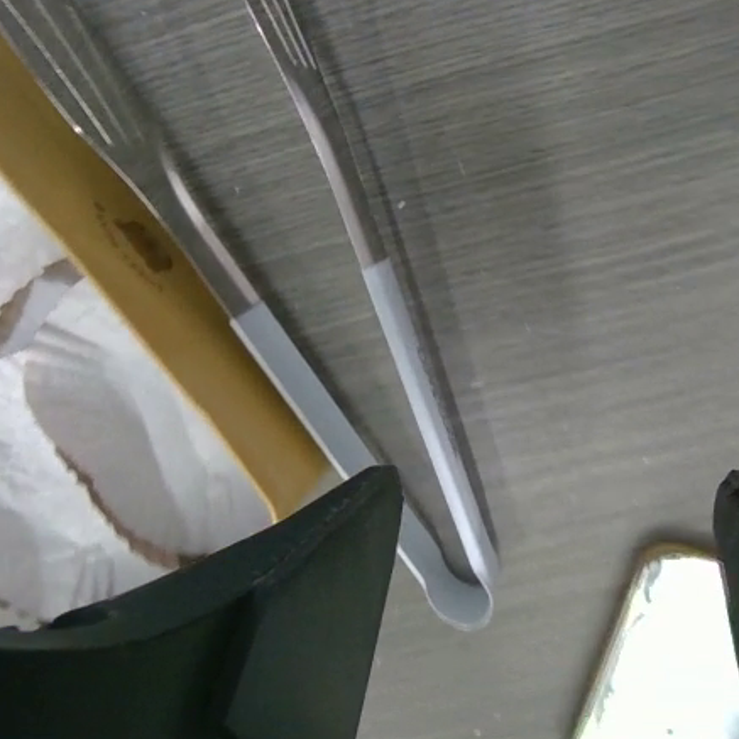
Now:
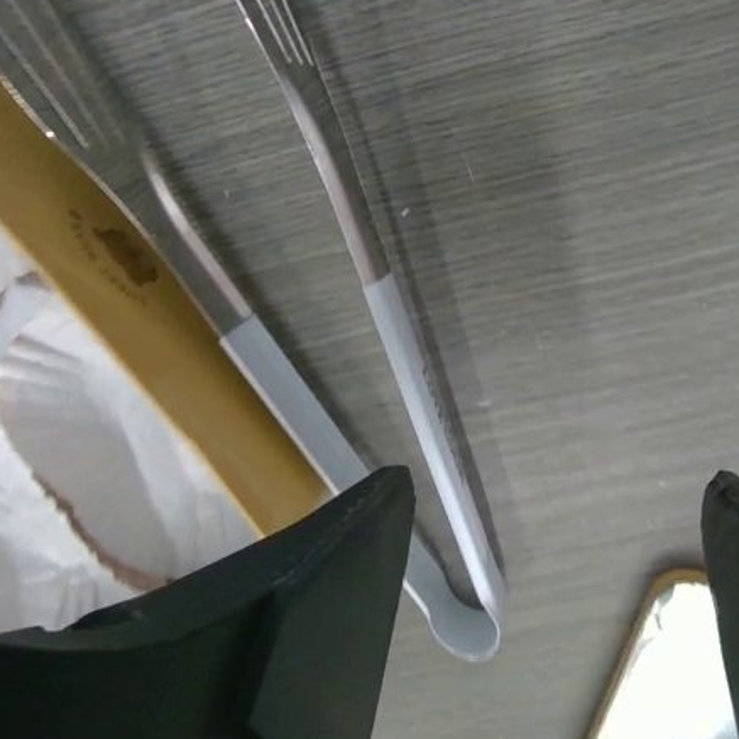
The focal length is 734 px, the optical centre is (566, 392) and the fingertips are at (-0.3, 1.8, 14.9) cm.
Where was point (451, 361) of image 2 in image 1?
[445, 344]
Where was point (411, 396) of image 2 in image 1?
[408, 377]
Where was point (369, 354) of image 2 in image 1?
[369, 338]
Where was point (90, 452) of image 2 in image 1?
[109, 432]
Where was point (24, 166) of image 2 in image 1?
[55, 165]
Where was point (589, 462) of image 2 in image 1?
[576, 440]
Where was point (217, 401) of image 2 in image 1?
[229, 383]
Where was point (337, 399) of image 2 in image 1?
[339, 383]
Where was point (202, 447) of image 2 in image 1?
[216, 423]
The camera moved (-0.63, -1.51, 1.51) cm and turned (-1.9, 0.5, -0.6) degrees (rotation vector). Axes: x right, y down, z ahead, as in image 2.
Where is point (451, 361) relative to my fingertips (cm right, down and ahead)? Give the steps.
Match in image 1: (445, 344)
Lens distortion: small
With the camera's turn undone = (445, 344) rotated by (1.9, -0.5, 0.6) degrees = (439, 318)
Shift in y = 318 - 361 = -43 px
Pixels from centre = 318 - 392 = -74 px
Depth = (focal length * move down - pixels from centre * move ahead) / shift = (734 * (-1.51) - (-74) * 1.51) / (-43) = (-1108.34 - (-111.74)) / (-43) = -996.6 / (-43) = 23.2 cm
Right of the camera = (x - centre x) * depth / focal length = (451 - 566) * 23.2 / 734 = -3.6 cm
Down from the camera = (y - centre y) * depth / focal length = (361 - 392) * 23.2 / 734 = -1.0 cm
Offset = (right, down, depth) - fingertips = (-3.6, -1.0, 23.2) - (-0.3, 1.8, 14.9) = (-3.3, -2.8, 8.3) cm
Between the fingers? no
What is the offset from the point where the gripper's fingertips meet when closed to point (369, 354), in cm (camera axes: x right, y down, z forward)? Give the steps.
Match in image 1: (369, 338)
Lens distortion: small
With the camera's turn undone = (369, 338) rotated by (1.9, -0.5, 0.6) degrees = (362, 311)
Shift in y = 311 - 354 = -43 px
Pixels from centre = 311 - 392 = -81 px
Depth = (focal length * move down - pixels from centre * move ahead) / shift = (734 * (-1.51) - (-81) * 1.51) / (-43) = (-1108.34 - (-122.31)) / (-43) = -986.03 / (-43) = 22.9 cm
Right of the camera = (x - centre x) * depth / focal length = (369 - 566) * 22.9 / 734 = -6.1 cm
Down from the camera = (y - centre y) * depth / focal length = (354 - 392) * 22.9 / 734 = -1.2 cm
Offset = (right, down, depth) - fingertips = (-6.1, -1.2, 22.9) - (-0.3, 1.8, 14.9) = (-5.8, -3.0, 8.0) cm
Between the fingers? no
